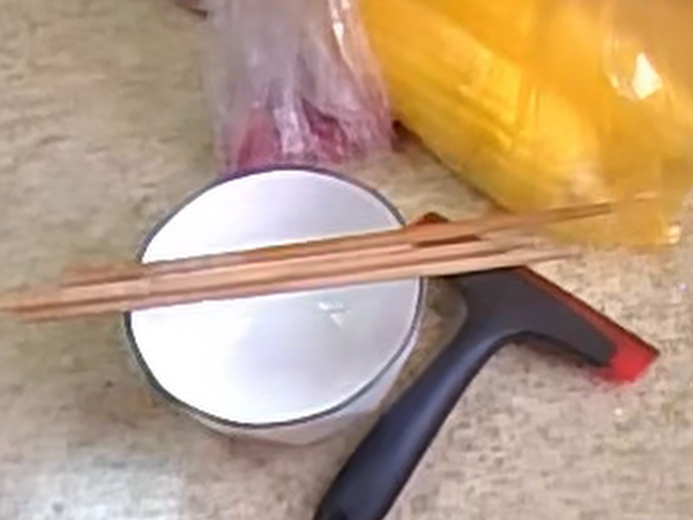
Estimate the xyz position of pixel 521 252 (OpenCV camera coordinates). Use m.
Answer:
(0.075, -0.003, 0.562)

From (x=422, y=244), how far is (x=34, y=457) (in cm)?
20.4

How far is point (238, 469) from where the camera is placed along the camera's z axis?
0.606m

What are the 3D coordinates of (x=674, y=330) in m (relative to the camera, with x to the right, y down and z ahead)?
(0.157, 0.034, 0.613)

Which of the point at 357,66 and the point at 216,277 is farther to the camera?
the point at 357,66

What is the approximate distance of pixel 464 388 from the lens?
58.9 centimetres

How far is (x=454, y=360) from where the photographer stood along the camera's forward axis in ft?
1.935

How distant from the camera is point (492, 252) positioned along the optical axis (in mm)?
562

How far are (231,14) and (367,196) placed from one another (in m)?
0.119

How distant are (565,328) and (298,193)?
5.39 inches

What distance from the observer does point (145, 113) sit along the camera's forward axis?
71.5 centimetres

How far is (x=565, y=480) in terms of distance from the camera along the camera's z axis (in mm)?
584

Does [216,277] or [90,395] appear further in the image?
[90,395]

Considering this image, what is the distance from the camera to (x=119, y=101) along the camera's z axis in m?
0.722

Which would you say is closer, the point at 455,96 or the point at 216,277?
the point at 216,277

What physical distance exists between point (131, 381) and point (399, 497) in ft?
0.456

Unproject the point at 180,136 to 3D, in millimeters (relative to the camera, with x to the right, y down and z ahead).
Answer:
(-85, -65, 704)

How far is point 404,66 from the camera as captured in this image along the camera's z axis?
25.46 inches

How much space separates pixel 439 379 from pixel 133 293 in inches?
5.41

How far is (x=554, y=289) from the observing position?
62.3cm

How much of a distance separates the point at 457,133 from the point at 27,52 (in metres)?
0.259
